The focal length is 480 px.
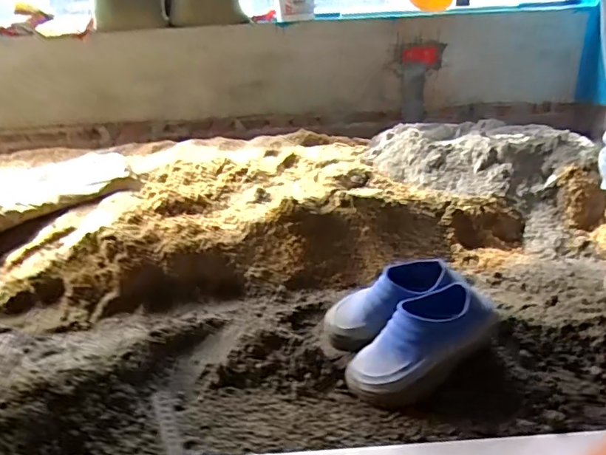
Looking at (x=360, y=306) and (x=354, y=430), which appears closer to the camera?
(x=354, y=430)

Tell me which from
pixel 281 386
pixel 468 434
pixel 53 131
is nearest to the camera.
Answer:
pixel 468 434

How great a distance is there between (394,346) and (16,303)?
3.136 feet

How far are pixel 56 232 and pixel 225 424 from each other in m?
0.975

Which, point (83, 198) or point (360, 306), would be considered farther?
point (83, 198)

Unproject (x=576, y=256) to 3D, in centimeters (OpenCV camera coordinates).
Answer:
(77.0, 8.2, 135.0)

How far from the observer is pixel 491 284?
1215 mm

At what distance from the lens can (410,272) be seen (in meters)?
0.871

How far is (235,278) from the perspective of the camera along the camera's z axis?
123.5 cm

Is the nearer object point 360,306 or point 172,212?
point 360,306

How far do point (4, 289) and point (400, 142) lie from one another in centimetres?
130.2

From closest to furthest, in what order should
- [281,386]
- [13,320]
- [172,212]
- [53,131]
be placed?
[281,386] → [13,320] → [172,212] → [53,131]

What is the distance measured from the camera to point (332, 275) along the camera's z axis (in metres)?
1.250

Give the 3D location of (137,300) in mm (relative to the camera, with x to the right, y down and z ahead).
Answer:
(-410, 182, 1183)

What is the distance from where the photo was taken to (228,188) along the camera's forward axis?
1504mm

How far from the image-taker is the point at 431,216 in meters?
1.426

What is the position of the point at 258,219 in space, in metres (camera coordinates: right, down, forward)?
(-0.122, -0.023, 1.312)

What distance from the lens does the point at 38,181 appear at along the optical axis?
5.237 ft

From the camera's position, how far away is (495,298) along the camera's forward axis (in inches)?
44.86

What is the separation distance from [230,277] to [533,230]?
91.6 cm

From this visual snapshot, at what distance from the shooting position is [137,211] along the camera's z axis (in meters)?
1.376

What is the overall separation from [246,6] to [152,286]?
62.66 inches

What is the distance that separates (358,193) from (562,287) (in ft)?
1.839
